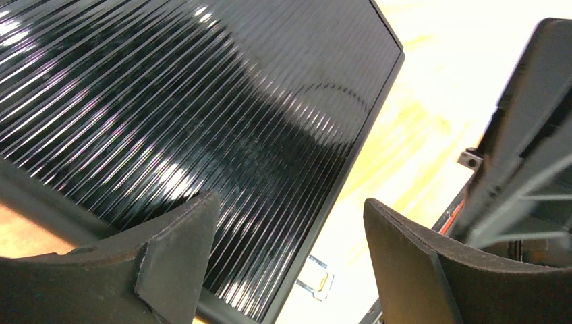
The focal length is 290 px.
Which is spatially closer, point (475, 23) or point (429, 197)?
point (429, 197)

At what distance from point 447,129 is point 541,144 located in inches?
15.03

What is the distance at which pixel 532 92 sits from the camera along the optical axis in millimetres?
143

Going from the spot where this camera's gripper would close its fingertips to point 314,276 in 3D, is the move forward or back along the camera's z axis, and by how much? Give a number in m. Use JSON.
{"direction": "forward", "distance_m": 0.120}

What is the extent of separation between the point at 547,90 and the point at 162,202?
20.1 cm

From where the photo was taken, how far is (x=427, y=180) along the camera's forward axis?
16.51 inches

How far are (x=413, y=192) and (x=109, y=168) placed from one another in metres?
0.36

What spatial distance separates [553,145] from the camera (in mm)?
127

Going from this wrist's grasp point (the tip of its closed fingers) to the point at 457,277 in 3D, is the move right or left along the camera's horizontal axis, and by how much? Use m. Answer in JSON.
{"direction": "right", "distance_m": 0.038}

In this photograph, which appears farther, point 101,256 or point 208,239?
point 208,239

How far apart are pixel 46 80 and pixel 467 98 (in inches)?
24.45

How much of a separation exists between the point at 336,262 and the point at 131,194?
8.12 inches

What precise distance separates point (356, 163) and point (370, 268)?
117 mm

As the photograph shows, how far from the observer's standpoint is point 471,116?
21.65 inches

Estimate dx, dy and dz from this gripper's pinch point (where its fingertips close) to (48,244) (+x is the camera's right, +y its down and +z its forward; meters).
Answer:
(-0.133, 0.025, 0.009)

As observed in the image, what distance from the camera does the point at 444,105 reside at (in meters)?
0.49

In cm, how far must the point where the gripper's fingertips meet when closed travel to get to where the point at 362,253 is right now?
19.8

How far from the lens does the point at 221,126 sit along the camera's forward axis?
0.17 m

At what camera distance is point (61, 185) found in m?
0.13

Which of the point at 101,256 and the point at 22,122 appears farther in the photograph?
the point at 22,122

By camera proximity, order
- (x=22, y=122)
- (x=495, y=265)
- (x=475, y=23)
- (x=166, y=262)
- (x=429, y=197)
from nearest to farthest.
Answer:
(x=495, y=265) < (x=166, y=262) < (x=22, y=122) < (x=429, y=197) < (x=475, y=23)

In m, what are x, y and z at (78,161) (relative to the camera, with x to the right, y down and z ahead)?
(-0.099, -0.002, 0.135)

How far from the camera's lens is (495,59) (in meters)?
0.60

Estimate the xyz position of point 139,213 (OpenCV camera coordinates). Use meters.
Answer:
(-0.078, 0.025, 0.148)

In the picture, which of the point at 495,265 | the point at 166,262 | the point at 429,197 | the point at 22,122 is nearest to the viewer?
the point at 495,265

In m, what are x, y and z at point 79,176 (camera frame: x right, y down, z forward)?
(-0.099, 0.005, 0.134)

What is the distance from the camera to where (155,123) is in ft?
0.51
